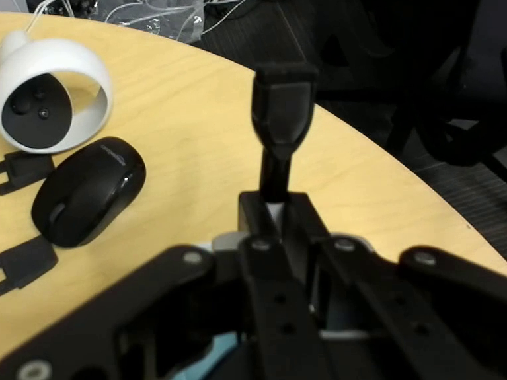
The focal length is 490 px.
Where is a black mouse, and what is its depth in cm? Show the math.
Position in the image: (90, 187)
Edges: (43, 235), (132, 146)
Apparent span = √((132 − 43)² + (235 − 146)²) = 126 px
True span ≈ 9.3 cm
Depth = focal length × true span / apparent span = 490 × 9.3 / 126 = 36.2 cm
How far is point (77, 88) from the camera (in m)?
0.42
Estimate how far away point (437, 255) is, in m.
0.12
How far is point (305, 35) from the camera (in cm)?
133.0
